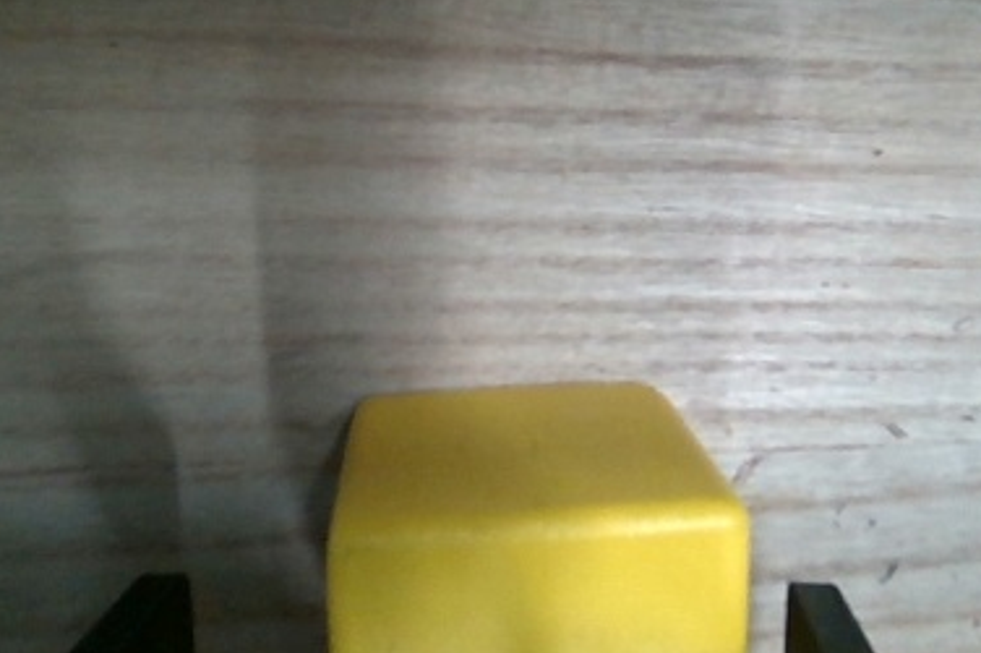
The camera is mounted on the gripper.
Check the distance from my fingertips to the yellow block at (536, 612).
About 5.1 cm from the yellow block at (536, 612).

